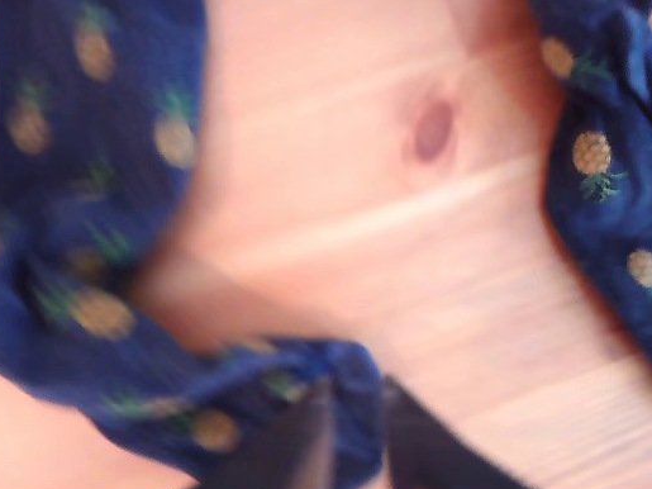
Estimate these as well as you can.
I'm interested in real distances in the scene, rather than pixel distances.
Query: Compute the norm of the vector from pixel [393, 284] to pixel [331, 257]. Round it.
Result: ~2 cm
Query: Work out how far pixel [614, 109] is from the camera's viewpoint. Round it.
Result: The depth is 16 cm.
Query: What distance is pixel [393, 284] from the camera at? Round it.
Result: I'd say 19 cm.
